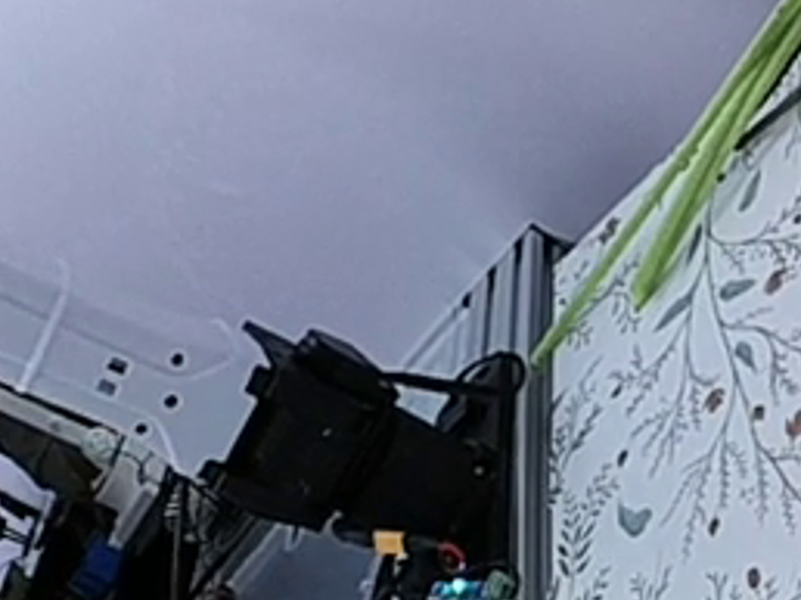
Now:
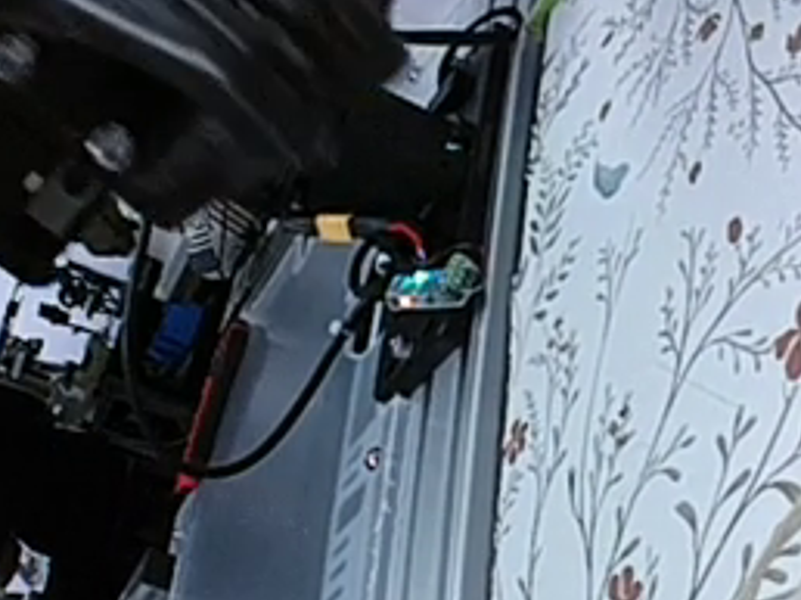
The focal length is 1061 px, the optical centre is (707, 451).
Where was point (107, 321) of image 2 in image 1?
[20, 550]
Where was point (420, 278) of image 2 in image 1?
[458, 586]
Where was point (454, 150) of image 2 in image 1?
[480, 474]
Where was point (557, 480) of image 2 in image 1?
out of view
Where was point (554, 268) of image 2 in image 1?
[587, 591]
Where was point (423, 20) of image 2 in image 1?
[415, 328]
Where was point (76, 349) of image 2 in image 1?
out of view
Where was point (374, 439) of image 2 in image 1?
out of view
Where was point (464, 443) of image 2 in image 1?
out of view
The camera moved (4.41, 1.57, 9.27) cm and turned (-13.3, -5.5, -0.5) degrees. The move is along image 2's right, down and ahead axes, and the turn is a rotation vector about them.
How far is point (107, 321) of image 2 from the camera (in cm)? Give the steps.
Match in image 1: (20, 550)
Lens distortion: too large to triangulate
Depth by eye ≈ 340.2 cm
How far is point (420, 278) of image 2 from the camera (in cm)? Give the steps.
Match in image 1: (458, 586)
Lens distortion: too large to triangulate
Depth by eye ≈ 40.3 cm
